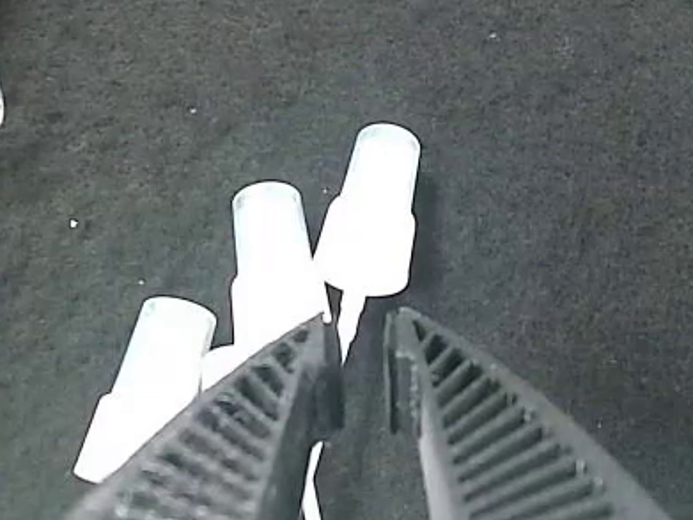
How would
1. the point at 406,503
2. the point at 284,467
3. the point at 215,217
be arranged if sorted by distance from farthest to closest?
the point at 215,217 > the point at 406,503 > the point at 284,467

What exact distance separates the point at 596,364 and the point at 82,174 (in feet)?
0.48

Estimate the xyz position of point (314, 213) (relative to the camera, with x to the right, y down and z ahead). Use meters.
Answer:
(-0.009, -0.012, 0.218)

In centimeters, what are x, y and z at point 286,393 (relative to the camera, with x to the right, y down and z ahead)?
(-0.9, 1.9, 11.8)

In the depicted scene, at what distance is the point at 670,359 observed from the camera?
0.19 m

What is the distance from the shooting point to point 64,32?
10.04 inches

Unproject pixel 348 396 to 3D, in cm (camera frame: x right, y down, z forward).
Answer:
(0.1, 3.3, 19.5)

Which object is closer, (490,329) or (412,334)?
(412,334)

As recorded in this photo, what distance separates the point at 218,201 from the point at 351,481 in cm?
8.4

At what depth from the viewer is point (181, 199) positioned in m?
0.22

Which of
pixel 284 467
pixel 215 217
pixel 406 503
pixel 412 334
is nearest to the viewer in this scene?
pixel 284 467

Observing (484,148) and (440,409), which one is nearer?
(440,409)

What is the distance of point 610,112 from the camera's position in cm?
22.7

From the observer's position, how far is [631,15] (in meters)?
0.24

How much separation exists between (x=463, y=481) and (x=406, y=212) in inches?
4.41

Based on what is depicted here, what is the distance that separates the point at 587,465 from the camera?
0.10 m

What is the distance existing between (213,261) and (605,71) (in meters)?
0.13

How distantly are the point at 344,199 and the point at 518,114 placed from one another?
61 mm

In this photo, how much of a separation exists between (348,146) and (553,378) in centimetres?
8.6

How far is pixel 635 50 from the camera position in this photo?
0.23m

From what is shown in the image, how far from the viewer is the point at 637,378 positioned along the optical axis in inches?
7.57

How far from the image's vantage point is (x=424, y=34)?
0.799 feet

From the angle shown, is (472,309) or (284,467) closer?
(284,467)
